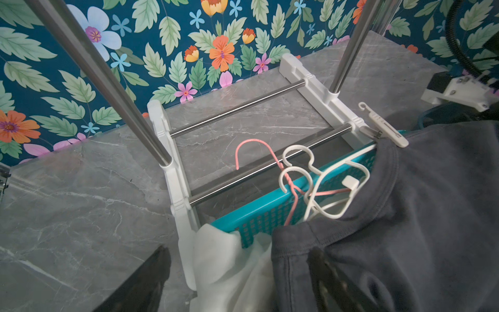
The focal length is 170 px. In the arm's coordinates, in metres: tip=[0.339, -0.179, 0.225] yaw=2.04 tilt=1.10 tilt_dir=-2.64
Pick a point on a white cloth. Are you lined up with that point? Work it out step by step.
White cloth: pixel (224, 259)
Where the gripper would land if lowered vertically: (246, 272)
Offset right in the picture ≈ -0.024 m
Offset up in the picture ≈ 0.011 m
Picture right, in the arm's axes = (cos(yaw), sin(yaw)) = (cos(2.04), sin(2.04)) = (-0.452, 0.892)
Picture up, in the arm's axes = (-sin(yaw), cos(yaw)) = (-0.892, -0.452)
Move = offset right · picture right + offset up · picture up = -0.024 · (-0.452, 0.892) + 0.011 · (-0.892, -0.452) = (0.001, -0.026) m
New position = tip + move = (0.339, -0.179) + (0.001, -0.026) = (0.340, -0.205) m
Distance to move = √(0.001² + (-0.026)²) = 0.026 m
Lined up (within 0.02 m)? 0.026 ≥ 0.02, so no
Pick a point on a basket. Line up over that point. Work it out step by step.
Basket: pixel (264, 219)
Where the gripper would land if lowered vertically: (246, 272)
Offset right in the picture ≈ 0.024 m
Offset up in the picture ≈ 0.060 m
Picture right, in the arm's axes = (cos(yaw), sin(yaw)) = (cos(2.04), sin(2.04)) = (-0.452, 0.892)
Picture up, in the arm's axes = (-sin(yaw), cos(yaw)) = (-0.892, -0.452)
Move = offset right · picture right + offset up · picture up = 0.024 · (-0.452, 0.892) + 0.060 · (-0.892, -0.452) = (-0.064, -0.006) m
New position = tip + move = (0.339, -0.179) + (-0.064, -0.006) = (0.275, -0.185) m
Distance to move = √((-0.064)² + (-0.006)²) = 0.064 m
Lined up before the move (within 0.02 m)? 0.064 ≥ 0.02, so no
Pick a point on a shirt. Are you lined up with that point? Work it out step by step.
Shirt: pixel (418, 216)
Where the gripper would land if lowered vertically: (246, 272)
Offset right in the picture ≈ 0.163 m
Offset up in the picture ≈ 0.038 m
Picture right, in the arm's axes = (cos(yaw), sin(yaw)) = (cos(2.04), sin(2.04)) = (-0.452, 0.892)
Picture up, in the arm's axes = (-sin(yaw), cos(yaw)) = (-0.892, -0.452)
Move = offset right · picture right + offset up · picture up = 0.163 · (-0.452, 0.892) + 0.038 · (-0.892, -0.452) = (-0.108, 0.128) m
New position = tip + move = (0.339, -0.179) + (-0.108, 0.128) = (0.231, -0.051) m
Distance to move = √((-0.108)² + 0.128²) = 0.167 m
Lined up (within 0.02 m)? 0.167 ≥ 0.02, so no
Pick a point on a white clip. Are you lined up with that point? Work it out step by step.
White clip: pixel (383, 127)
Where the gripper would land if lowered vertically: (246, 272)
Offset right in the picture ≈ 0.188 m
Offset up in the picture ≈ 0.154 m
Picture right, in the arm's axes = (cos(yaw), sin(yaw)) = (cos(2.04), sin(2.04)) = (-0.452, 0.892)
Picture up, in the arm's axes = (-sin(yaw), cos(yaw)) = (-0.892, -0.452)
Move = offset right · picture right + offset up · picture up = 0.188 · (-0.452, 0.892) + 0.154 · (-0.892, -0.452) = (-0.222, 0.098) m
New position = tip + move = (0.339, -0.179) + (-0.222, 0.098) = (0.117, -0.081) m
Distance to move = √((-0.222)² + 0.098²) = 0.243 m
Lined up (within 0.02 m)? 0.243 ≥ 0.02, so no
